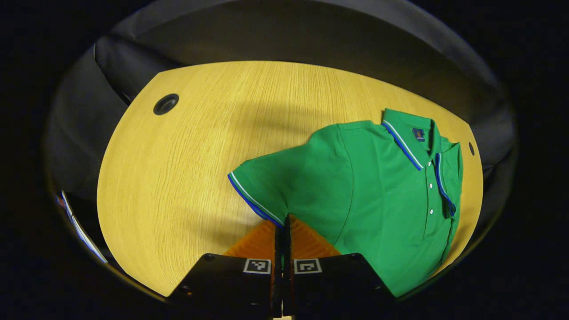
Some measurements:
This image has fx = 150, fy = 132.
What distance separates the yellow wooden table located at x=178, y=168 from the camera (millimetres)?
I'd say 142 millimetres.
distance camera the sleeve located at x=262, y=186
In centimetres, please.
About 14.3 centimetres.
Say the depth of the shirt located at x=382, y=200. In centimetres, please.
Around 14.6 centimetres.
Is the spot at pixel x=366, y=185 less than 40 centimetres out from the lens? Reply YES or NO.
YES
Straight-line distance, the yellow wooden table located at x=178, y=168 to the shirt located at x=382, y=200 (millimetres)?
Around 262 millimetres.
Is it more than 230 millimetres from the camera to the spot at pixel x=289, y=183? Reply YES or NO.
NO
